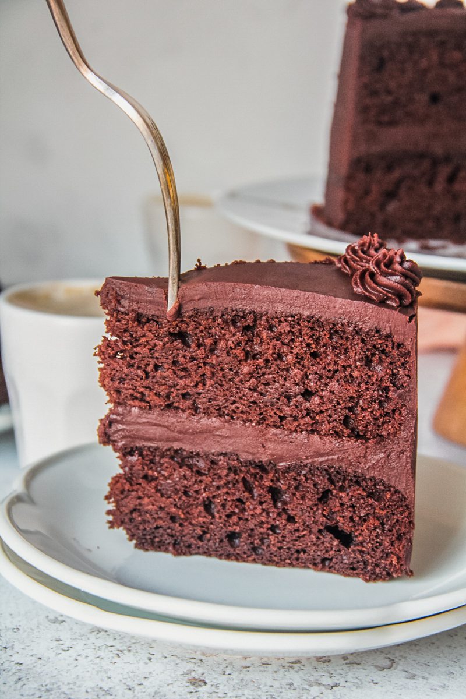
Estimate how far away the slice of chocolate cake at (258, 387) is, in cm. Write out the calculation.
Opposite edges: (367, 236), (367, 581)
Real span: about 11.6 cm
Span in the image = 581 - 236 = 345 px
Focal length: about 1610 px
Distance from the camera = focal length * real span / span in the image = 1610 * 11.6 / 345 = 54.1 cm
